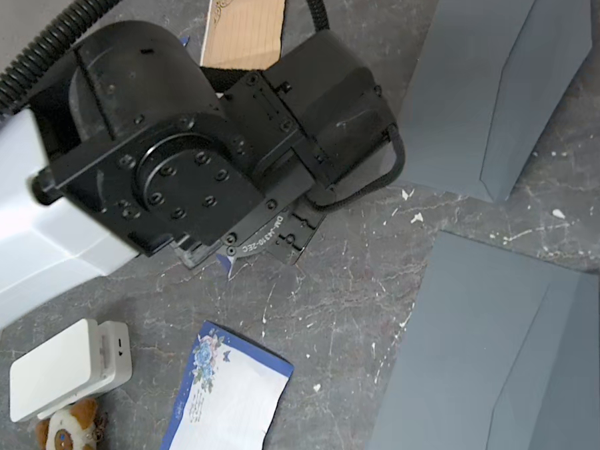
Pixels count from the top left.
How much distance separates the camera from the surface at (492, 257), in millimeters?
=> 347mm
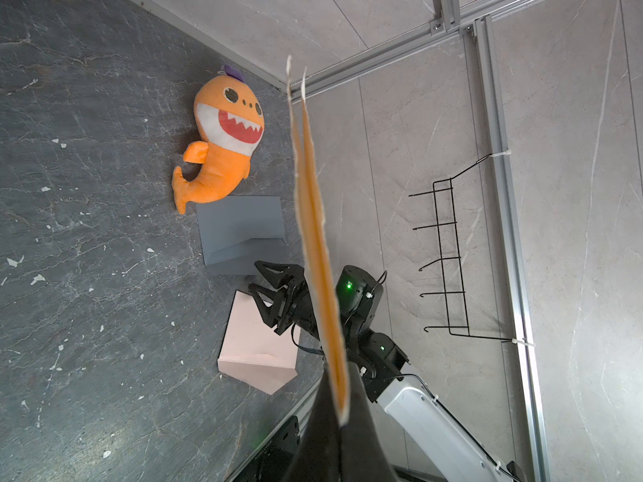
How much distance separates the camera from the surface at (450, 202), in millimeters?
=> 613mm
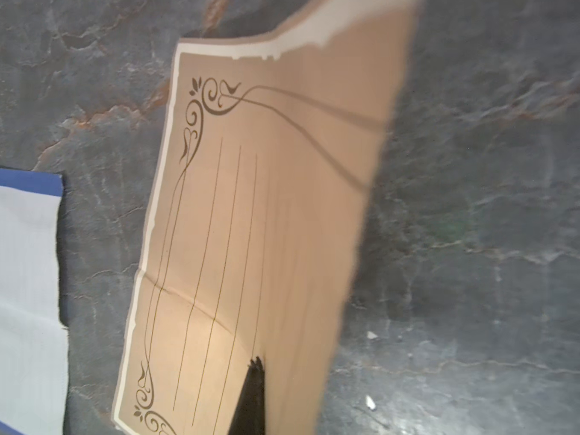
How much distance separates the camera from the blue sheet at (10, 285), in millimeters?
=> 164mm
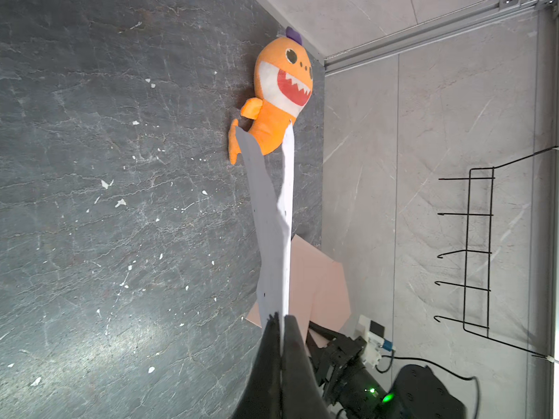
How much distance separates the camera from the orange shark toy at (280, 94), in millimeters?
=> 387mm
